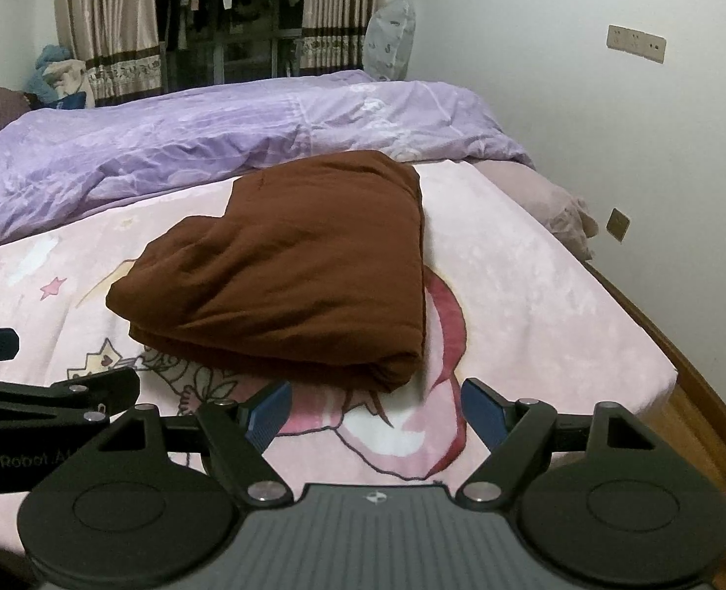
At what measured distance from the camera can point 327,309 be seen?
0.283 m

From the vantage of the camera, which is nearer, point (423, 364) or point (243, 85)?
point (423, 364)

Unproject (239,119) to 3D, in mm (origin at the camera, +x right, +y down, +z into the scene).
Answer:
(-301, -426, 783)

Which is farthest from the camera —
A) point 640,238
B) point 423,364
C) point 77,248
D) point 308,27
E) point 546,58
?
point 308,27

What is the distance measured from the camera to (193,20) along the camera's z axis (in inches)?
91.29

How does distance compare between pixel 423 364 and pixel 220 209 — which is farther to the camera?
pixel 220 209

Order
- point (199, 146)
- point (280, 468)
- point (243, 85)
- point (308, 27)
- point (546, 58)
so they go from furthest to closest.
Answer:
point (308, 27)
point (243, 85)
point (546, 58)
point (199, 146)
point (280, 468)

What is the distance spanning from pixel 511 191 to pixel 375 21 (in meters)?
2.252

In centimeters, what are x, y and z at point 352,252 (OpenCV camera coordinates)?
(-0.9, -3.7, 31.9)

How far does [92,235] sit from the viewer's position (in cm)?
52.4

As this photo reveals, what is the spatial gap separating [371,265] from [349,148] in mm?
490

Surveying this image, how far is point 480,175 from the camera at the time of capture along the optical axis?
0.721 m

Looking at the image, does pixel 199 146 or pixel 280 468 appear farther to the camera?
pixel 199 146

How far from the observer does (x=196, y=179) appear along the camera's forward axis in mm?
662

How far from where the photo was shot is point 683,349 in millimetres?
864

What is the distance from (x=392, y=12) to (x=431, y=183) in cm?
225.4

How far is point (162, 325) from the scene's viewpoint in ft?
0.859

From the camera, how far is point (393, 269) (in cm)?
32.8

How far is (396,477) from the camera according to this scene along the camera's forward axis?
26.0cm

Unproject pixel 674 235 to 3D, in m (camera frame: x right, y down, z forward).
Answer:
(0.992, -0.196, 0.846)

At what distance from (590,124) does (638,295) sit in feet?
2.138

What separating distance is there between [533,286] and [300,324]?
1.054ft

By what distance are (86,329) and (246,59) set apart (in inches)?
144.74
